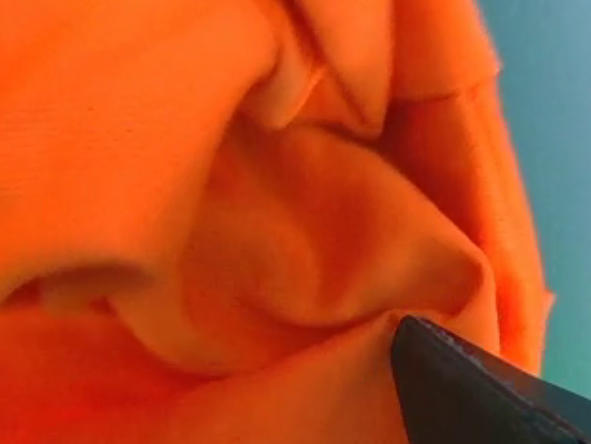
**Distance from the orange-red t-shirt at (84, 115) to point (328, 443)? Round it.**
~0.08 meters.

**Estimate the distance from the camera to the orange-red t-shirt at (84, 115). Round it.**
~0.13 meters.

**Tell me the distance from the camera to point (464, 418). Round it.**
~0.12 meters.

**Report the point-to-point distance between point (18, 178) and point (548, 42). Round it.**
~0.13 meters.

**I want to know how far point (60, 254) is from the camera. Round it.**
~0.13 meters.

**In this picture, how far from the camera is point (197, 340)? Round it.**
~0.15 meters.

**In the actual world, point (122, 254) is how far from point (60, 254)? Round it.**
~0.01 meters.

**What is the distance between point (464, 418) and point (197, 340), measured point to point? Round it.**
~0.05 meters.

